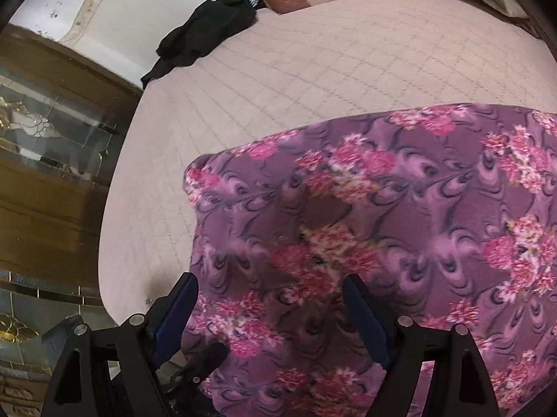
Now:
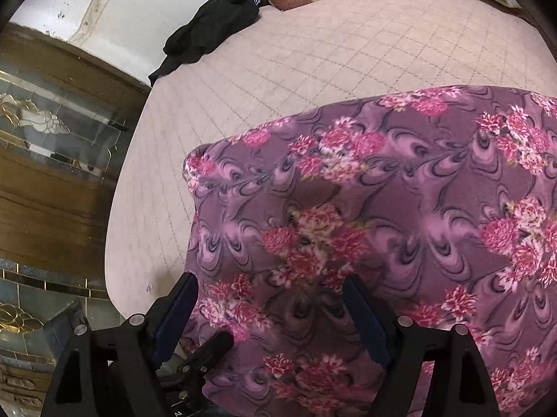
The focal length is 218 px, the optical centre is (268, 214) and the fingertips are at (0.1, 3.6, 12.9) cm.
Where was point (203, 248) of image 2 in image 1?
[209, 265]
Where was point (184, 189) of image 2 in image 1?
[183, 200]
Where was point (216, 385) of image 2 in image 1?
[227, 400]
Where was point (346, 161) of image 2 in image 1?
[357, 179]
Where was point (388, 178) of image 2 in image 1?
[398, 199]
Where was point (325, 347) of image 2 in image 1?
[338, 360]
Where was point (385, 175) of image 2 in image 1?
[396, 195]
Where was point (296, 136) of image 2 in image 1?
[304, 151]
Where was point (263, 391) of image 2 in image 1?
[277, 404]
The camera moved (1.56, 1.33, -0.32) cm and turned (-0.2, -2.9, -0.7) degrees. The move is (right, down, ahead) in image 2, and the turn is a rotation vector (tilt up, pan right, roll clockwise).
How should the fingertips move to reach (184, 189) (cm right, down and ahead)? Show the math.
Same point in image 1: (183, 200)
Lens distortion: small
Without the rotation = (183, 200) rotated by (0.2, 2.9, 0.7) degrees = (196, 199)
Parallax in x = 196 - 184 = 12 px
Pixels from centre = 196 - 268 = -72 px
Depth = (focal length * move right - pixels from centre * move ahead) / parallax = (218 * 1.56 - (-72) * (-0.32)) / 12 = (340.08 - 23.04) / 12 = 317.04 / 12 = 26.4 cm
Right of the camera: about -10.7 cm
Down from the camera: about -3.2 cm
Offset = (right, down, depth) - fingertips = (-10.7, -3.2, 26.4) - (0.1, 3.6, 12.9) = (-10.8, -6.8, 13.5) cm
Would closing now pinch that exact spot? no
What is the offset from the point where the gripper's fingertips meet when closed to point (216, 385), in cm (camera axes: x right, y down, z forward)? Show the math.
Same point in image 1: (227, 400)
Lens distortion: too large to triangulate
Depth: about 15.2 cm
Right of the camera: about -4.9 cm
Down from the camera: about 16.1 cm
Offset = (right, down, depth) - fingertips = (-4.9, 16.1, 15.2) - (0.1, 3.6, 12.9) = (-5.0, 12.5, 2.3) cm
Would closing now pinch that exact spot? no
